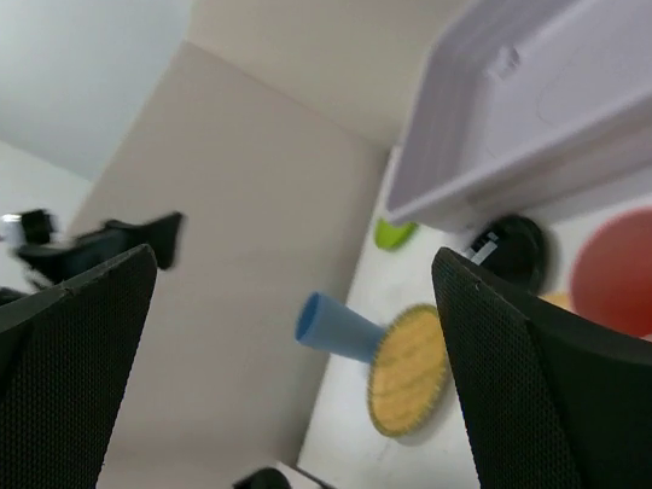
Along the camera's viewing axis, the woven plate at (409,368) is 63.9 centimeters out.
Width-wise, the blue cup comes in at 6.9 centimeters.
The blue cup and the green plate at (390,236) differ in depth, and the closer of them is the blue cup.
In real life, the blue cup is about 13.0 centimeters long.
